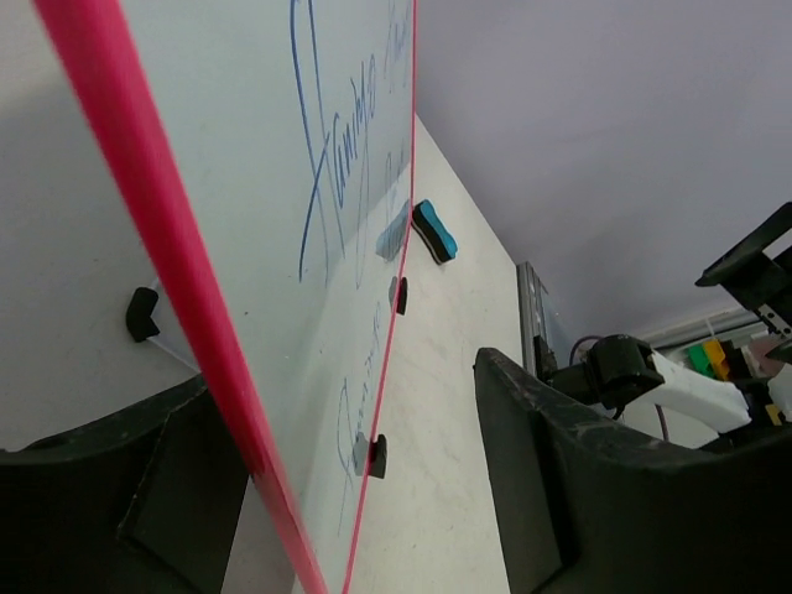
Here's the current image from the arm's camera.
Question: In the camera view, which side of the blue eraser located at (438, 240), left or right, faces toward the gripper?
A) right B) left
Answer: B

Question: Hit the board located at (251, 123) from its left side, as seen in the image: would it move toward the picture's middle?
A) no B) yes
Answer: B

